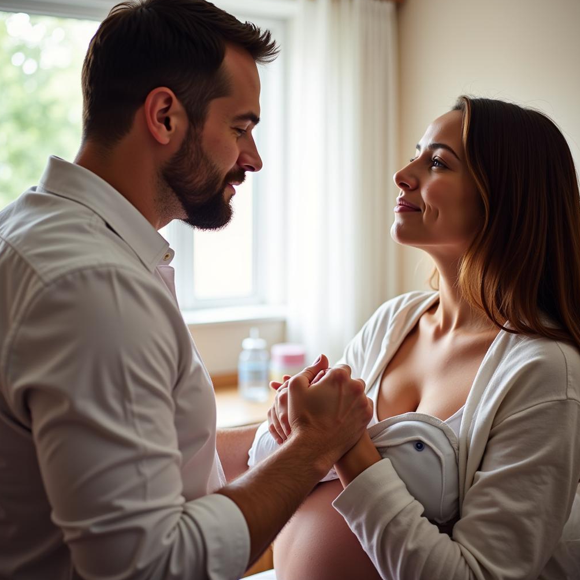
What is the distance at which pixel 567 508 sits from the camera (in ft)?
3.74

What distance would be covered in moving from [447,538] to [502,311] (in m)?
0.51

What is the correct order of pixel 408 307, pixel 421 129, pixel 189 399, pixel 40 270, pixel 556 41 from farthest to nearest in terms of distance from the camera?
1. pixel 421 129
2. pixel 556 41
3. pixel 408 307
4. pixel 189 399
5. pixel 40 270

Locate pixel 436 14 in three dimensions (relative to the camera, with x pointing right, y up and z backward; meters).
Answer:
(0.68, 1.29, -2.82)

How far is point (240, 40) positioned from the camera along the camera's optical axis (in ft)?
3.75

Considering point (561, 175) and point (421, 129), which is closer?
point (561, 175)

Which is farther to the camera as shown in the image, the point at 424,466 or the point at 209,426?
the point at 424,466

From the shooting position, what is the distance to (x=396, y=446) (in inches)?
51.2

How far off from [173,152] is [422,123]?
7.01 ft

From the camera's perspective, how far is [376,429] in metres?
1.35

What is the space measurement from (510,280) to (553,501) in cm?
49

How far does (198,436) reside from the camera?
38.7 inches

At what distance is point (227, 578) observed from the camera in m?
0.86

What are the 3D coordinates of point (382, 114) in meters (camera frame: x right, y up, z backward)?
(0.46, 0.88, -3.00)

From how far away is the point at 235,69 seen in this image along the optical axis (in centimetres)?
112

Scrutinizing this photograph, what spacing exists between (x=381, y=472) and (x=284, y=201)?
2.21 meters

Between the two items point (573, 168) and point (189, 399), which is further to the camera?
point (573, 168)

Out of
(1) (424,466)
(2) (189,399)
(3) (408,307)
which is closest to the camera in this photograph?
(2) (189,399)

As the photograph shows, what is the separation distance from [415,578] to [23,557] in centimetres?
69

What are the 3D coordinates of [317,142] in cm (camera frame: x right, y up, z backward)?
(13, 72, -292)

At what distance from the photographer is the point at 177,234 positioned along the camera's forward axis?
2.94 meters

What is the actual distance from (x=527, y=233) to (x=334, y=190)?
1635 mm

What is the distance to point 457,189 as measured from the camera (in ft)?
4.80
